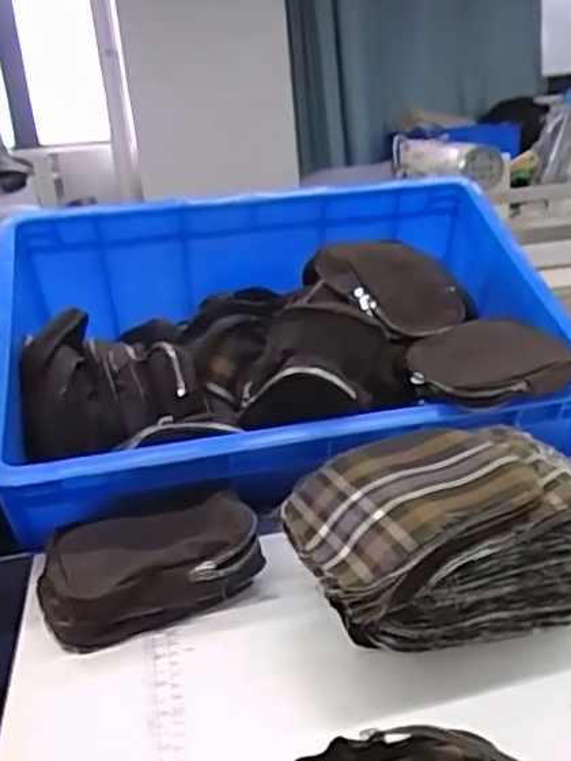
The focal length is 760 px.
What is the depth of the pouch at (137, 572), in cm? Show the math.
Edges: (37, 599), (260, 544)
True size ≈ 16.4 cm
Apparent size = sqrt((260 - 37)^2 + (599 - 544)^2) = 230 px
Depth = focal length * true size / apparent size = 760 * 16.4 / 230 = 54.2 cm
